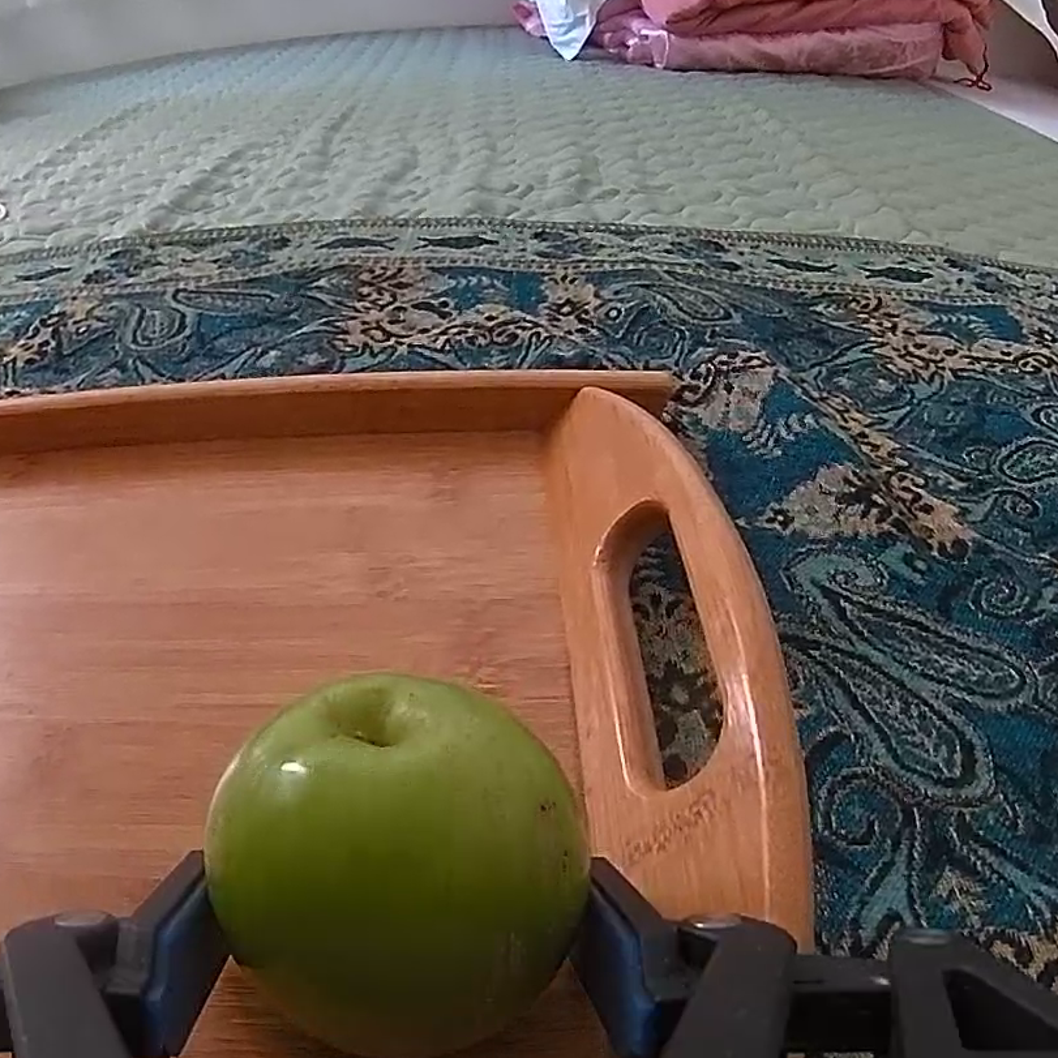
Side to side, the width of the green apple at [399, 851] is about 1.9 inches.
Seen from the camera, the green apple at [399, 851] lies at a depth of 4.3 inches.
